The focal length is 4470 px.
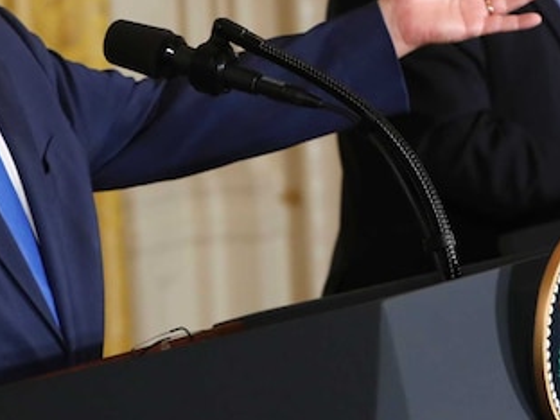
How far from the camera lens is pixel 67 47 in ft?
39.2

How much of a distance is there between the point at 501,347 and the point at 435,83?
3158 millimetres

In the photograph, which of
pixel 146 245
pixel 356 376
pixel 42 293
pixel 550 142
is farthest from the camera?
pixel 146 245

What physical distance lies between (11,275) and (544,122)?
295 cm

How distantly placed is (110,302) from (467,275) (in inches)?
339

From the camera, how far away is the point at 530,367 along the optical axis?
13.4ft

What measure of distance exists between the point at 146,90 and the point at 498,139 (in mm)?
1730

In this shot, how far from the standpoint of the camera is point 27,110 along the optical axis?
488 cm

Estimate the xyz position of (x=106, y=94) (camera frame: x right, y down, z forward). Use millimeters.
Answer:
(-205, -137, 5300)

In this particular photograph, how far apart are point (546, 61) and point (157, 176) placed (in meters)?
2.16

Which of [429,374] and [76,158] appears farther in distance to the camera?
[76,158]

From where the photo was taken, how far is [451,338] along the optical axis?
12.8 feet

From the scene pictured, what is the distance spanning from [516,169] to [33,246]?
7.78 feet

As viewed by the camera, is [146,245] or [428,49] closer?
[428,49]

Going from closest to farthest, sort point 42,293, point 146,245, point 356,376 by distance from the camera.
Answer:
1. point 356,376
2. point 42,293
3. point 146,245

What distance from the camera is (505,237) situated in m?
5.70

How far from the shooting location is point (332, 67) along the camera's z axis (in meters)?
5.20

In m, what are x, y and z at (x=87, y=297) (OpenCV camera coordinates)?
(-0.21, 0.09, 4.79)

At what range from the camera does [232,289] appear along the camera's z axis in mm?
13363

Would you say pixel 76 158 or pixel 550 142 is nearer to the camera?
pixel 76 158

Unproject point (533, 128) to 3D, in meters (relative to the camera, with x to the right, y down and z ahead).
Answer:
(0.42, -0.13, 7.40)

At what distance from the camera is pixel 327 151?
13773mm

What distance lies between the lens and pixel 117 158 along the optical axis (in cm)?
533
